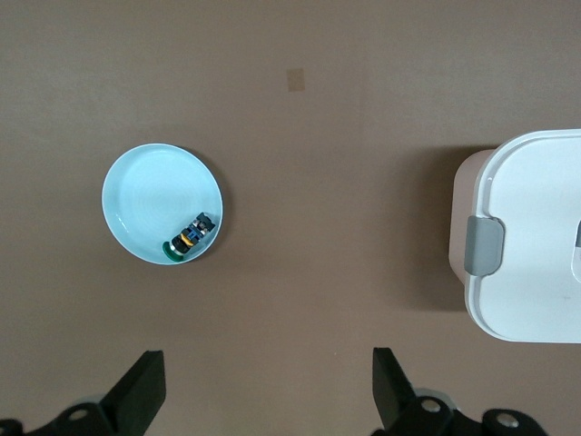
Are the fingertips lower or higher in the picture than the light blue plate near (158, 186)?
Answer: lower
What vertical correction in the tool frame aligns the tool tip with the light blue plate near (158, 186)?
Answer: up 8.3 cm
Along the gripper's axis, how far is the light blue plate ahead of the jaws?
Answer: approximately 38.2 cm
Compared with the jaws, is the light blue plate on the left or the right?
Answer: left
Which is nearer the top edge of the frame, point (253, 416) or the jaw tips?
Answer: the jaw tips
